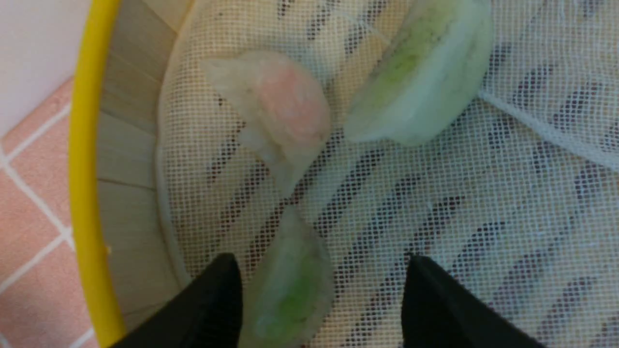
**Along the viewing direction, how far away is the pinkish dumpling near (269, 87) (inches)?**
Approx. 5.4 inches

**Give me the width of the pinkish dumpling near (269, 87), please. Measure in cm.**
Approx. 2.9 centimetres

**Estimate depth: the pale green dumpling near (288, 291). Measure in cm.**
Approx. 13.2 centimetres

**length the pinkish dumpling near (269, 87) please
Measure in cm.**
Approx. 4.2 centimetres

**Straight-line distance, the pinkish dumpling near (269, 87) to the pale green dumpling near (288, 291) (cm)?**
Approx. 6.3 centimetres

